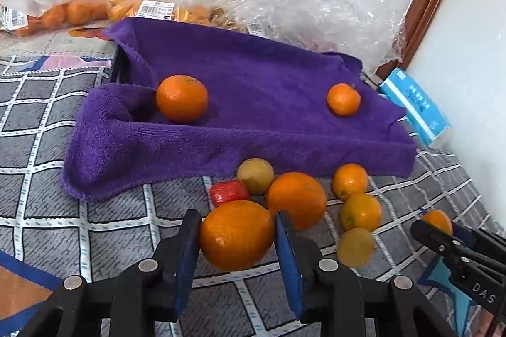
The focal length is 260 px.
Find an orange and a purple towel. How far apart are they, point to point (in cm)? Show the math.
Orange: pixel (237, 231), depth: about 10.2 cm
Purple towel: pixel (267, 89), depth: about 28.6 cm
Difference in the image plane: about 11.1 cm
Depth difference = 28.6 - 10.2 = 18.4 cm
Total distance = sqrt(difference in the image plane^2 + depth difference^2) = sqrt(11.1^2 + 18.4^2) = 21.5 cm
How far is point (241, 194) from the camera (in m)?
0.148
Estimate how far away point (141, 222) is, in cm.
13.2
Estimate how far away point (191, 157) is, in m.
0.156
